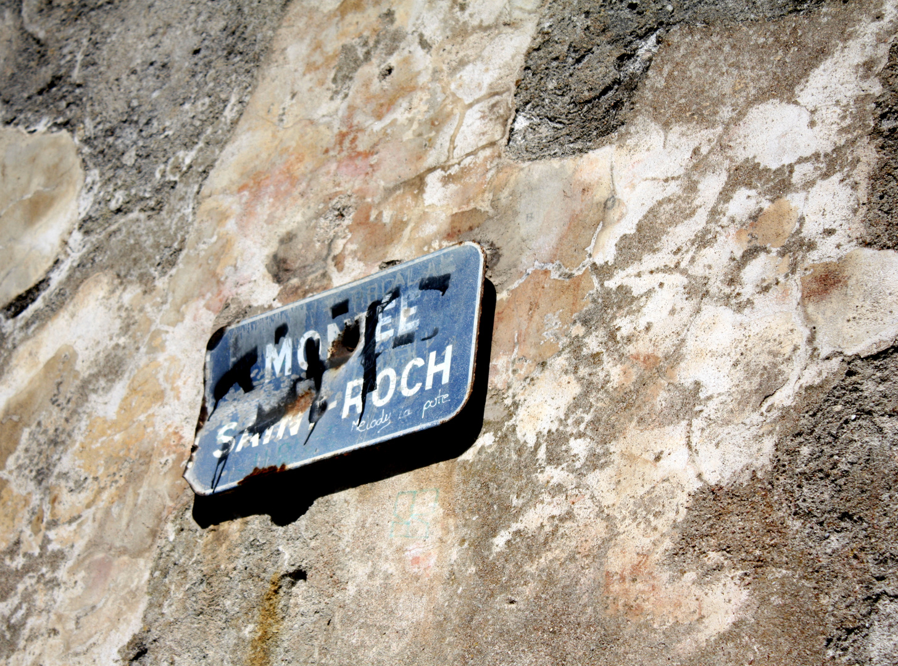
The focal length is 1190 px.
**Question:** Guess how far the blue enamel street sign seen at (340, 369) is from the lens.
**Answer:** 176.2 cm

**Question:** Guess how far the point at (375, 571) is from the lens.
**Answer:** 162.1 cm

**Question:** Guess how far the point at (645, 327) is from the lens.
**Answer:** 155.4 cm

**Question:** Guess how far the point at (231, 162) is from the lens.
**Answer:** 216.7 cm

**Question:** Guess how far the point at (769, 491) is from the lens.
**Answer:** 139.2 cm

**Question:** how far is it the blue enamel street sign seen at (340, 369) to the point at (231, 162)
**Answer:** 59.4 cm

